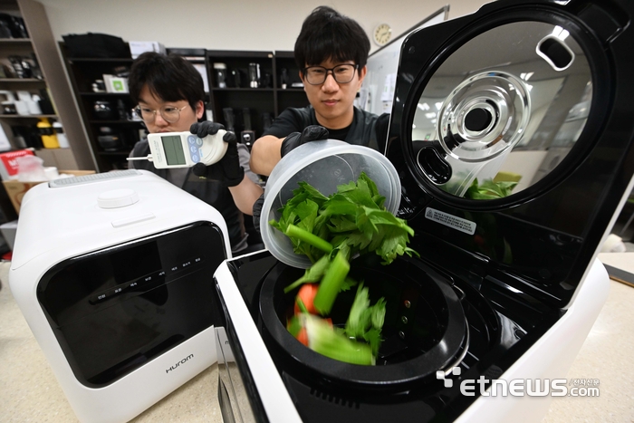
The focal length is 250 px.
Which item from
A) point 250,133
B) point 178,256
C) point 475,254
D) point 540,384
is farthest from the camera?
point 250,133

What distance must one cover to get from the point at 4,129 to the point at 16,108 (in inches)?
11.0

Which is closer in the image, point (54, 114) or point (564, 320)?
point (564, 320)

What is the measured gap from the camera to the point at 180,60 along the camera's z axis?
3.09ft

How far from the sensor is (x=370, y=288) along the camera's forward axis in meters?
0.39

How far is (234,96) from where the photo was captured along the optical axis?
268cm

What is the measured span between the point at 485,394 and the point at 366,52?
3.39 feet

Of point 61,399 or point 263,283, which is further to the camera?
point 61,399

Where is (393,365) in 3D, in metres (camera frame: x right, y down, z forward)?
(0.07, 0.14, 0.22)

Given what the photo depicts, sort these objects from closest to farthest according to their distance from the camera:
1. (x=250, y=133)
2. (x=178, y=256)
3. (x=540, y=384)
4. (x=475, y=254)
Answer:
(x=540, y=384) < (x=475, y=254) < (x=178, y=256) < (x=250, y=133)

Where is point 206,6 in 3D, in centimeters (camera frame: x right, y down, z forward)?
(-109, -200, 246)

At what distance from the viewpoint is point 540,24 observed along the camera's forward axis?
28 centimetres

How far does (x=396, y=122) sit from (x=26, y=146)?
3.68 meters

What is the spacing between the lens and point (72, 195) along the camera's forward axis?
0.51 m

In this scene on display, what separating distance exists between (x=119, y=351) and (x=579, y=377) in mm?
827

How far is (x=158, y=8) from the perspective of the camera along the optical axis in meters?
2.44

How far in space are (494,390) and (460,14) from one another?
12.0 ft

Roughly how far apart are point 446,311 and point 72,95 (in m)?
3.74

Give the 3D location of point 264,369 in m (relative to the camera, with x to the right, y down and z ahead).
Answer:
(-0.05, 0.14, 0.23)

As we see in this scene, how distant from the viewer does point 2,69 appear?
227 centimetres

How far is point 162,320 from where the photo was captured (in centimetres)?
44

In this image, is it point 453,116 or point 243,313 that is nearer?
point 243,313

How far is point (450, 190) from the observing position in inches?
15.0
